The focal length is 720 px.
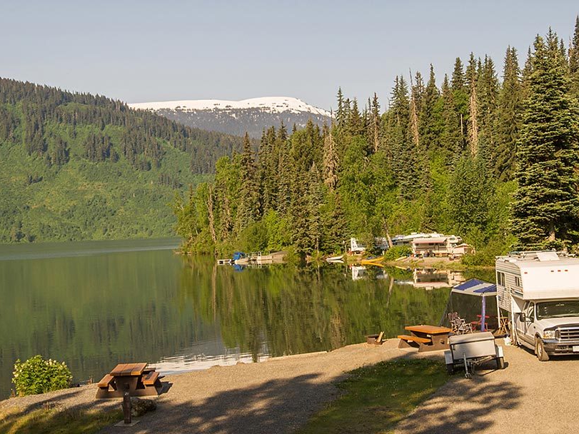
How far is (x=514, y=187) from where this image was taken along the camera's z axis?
78476mm

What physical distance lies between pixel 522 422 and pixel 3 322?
50.6 meters

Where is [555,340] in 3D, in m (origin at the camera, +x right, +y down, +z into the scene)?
(8.25, 3.85, 21.94)

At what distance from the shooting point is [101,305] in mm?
66849

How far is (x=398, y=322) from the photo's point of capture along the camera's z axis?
1720 inches

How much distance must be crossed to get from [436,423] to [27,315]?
52470 millimetres

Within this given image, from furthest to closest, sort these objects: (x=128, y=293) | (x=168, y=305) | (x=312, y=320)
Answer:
(x=128, y=293) > (x=168, y=305) > (x=312, y=320)

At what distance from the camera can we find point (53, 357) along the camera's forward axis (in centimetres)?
4166

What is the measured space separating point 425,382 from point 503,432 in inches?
226

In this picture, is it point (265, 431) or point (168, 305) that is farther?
point (168, 305)

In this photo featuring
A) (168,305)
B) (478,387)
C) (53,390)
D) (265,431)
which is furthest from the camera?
(168,305)

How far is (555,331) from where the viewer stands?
21985 mm

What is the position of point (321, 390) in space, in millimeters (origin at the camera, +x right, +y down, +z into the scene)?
(937, 5038, 20792)

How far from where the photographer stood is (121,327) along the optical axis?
52.4m

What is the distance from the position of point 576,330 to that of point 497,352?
2664 millimetres

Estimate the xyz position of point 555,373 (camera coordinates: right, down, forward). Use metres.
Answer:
(7.71, 4.55, 20.50)

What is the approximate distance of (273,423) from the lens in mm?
17025

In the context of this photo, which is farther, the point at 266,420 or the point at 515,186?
the point at 515,186

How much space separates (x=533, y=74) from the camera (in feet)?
121

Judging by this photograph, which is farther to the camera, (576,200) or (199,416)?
(576,200)

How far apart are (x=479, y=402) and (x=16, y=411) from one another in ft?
42.5

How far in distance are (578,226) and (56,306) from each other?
48016 mm

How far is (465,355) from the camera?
68.9 ft
